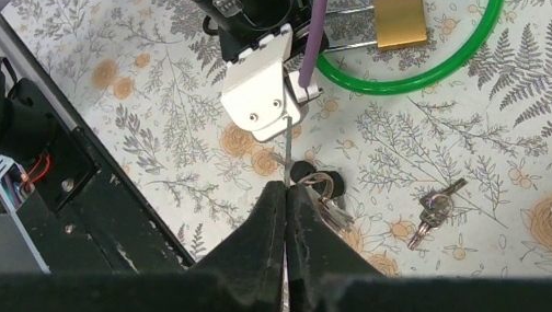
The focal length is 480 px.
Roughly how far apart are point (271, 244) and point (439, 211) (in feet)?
1.046

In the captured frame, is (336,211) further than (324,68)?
No

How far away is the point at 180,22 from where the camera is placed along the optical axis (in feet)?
1.819

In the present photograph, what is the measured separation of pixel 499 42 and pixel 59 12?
55.9 cm

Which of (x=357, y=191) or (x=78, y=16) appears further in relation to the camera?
(x=78, y=16)

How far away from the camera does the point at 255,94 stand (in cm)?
31.9

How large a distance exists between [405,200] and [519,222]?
0.087 metres

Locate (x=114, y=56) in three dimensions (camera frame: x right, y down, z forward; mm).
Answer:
(-198, -123, 580)

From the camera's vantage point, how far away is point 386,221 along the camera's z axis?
0.397 meters

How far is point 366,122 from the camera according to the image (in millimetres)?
429

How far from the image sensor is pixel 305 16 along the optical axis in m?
0.350

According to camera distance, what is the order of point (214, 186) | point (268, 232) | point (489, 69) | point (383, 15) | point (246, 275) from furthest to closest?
point (214, 186) → point (383, 15) → point (489, 69) → point (268, 232) → point (246, 275)

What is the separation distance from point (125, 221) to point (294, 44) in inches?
10.79

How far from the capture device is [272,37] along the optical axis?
34.5 centimetres

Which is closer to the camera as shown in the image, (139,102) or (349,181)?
(349,181)

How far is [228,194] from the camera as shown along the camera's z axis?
0.463 metres

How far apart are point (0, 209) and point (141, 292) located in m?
0.633

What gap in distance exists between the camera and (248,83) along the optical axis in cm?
31.8

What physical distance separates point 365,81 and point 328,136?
2.39 inches

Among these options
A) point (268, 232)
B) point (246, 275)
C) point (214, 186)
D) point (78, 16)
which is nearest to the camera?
point (246, 275)

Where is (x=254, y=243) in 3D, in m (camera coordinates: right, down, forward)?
(-0.004, 0.017, 0.094)

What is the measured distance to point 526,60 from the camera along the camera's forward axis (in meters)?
0.388

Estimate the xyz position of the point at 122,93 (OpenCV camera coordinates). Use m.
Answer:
(-0.180, -0.074, 0.557)
